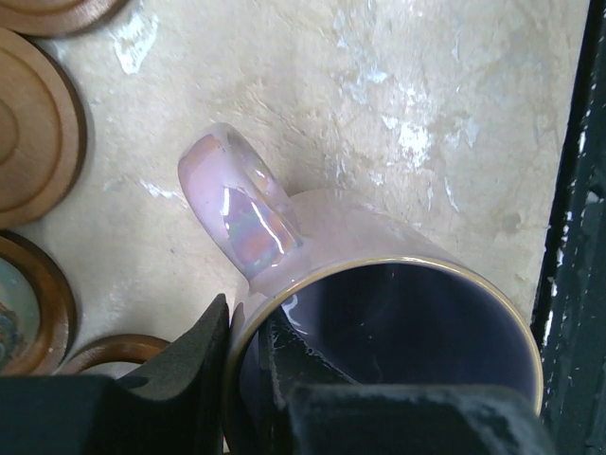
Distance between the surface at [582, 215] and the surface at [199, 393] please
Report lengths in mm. approximately 267 millimetres
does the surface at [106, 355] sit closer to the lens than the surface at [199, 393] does no
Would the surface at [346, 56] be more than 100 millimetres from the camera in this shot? yes
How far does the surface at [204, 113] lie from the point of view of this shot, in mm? approximately 222 millimetres
